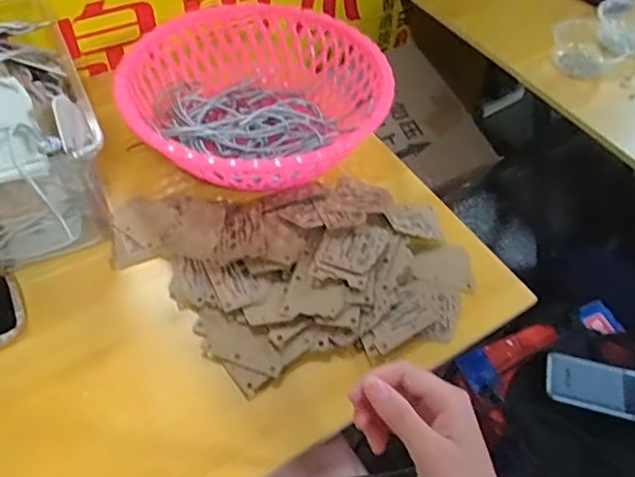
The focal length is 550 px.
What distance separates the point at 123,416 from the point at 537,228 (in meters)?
1.246

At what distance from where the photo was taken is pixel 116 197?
64.5 cm

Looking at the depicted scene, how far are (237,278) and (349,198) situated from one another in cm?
15.8

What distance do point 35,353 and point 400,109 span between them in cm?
70.9

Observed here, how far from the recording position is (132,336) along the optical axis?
54.2cm

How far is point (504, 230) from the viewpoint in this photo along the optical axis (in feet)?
4.523

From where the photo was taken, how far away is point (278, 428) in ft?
1.634

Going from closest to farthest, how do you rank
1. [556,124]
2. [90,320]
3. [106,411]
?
1. [106,411]
2. [90,320]
3. [556,124]

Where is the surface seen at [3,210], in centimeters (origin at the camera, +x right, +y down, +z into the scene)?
(-28.7, -2.6, 52.1)

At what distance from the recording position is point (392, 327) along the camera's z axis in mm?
548

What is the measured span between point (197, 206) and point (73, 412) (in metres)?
0.251

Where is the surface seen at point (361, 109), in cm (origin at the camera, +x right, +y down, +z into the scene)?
(5.6, -16.3, 69.9)

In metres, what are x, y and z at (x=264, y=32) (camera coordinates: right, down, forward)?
(-0.073, -0.282, 0.766)

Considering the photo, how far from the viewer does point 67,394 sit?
50.2 cm

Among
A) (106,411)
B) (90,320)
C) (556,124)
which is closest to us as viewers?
(106,411)

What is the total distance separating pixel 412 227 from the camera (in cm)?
62.0

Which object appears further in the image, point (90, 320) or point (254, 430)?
point (90, 320)

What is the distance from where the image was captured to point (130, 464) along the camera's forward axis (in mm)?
458

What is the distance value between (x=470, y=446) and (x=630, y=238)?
107.0cm

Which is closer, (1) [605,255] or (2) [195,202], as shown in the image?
(2) [195,202]

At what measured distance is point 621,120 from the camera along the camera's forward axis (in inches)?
34.67

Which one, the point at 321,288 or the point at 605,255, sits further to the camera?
the point at 605,255

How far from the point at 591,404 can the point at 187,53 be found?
62.9 centimetres
